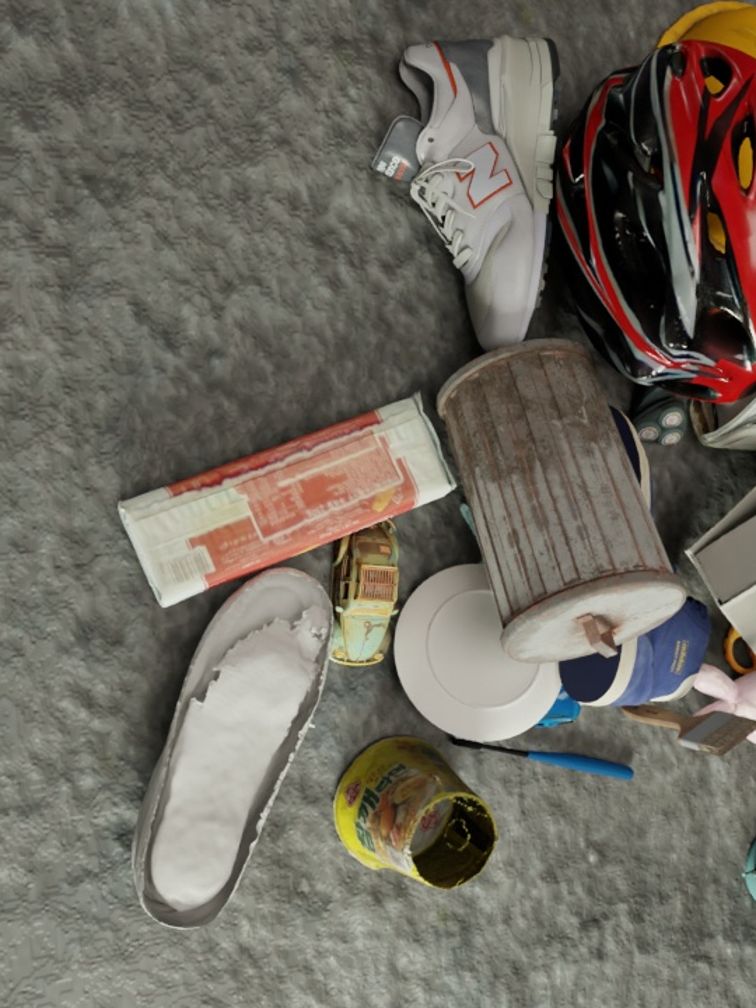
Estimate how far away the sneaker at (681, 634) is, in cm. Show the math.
Edge pixels: (633, 426), (574, 701)
Real size across the line of sight ~ 22.1 cm
Size in pixels = sqrt((633 - 574)**2 + (701 - 426)**2) = 281 px
Focal length ~ 1280 px
Depth = focal length * real size / size in pixels = 1280 * 22.1 / 281 = 100.7 cm
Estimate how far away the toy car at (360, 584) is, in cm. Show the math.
Edge pixels: (365, 528), (365, 666)
Real size across the line of sight ~ 10.0 cm
Size in pixels = 666 - 528 = 138 px
Depth = focal length * real size / size in pixels = 1280 * 10.0 / 138 = 92.8 cm
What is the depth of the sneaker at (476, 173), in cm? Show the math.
Edge pixels: (508, 35), (482, 349)
Real size across the line of sight ~ 22.8 cm
Size in pixels = sqrt((508 - 482)**2 + (349 - 35)**2) = 315 px
Depth = focal length * real size / size in pixels = 1280 * 22.8 / 315 = 92.6 cm
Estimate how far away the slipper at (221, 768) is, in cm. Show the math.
Edge pixels: (298, 568), (164, 925)
Real size across the line of sight ~ 26.1 cm
Size in pixels = sqrt((298 - 164)**2 + (925 - 568)**2) = 381 px
Depth = focal length * real size / size in pixels = 1280 * 26.1 / 381 = 87.7 cm
